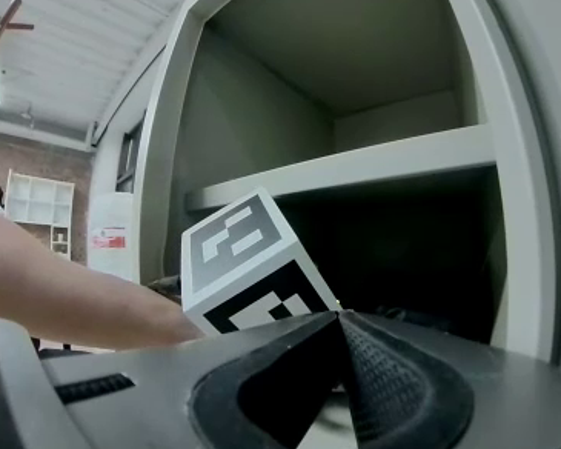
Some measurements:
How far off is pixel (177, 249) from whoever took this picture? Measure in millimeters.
241 millimeters.
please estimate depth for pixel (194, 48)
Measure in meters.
0.224 meters.
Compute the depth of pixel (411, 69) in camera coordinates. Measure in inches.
12.3 inches.
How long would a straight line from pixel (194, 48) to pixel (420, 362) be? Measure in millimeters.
326 millimeters.
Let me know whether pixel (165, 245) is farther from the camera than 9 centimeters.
Yes.
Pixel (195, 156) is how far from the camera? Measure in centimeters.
26.5 centimeters.
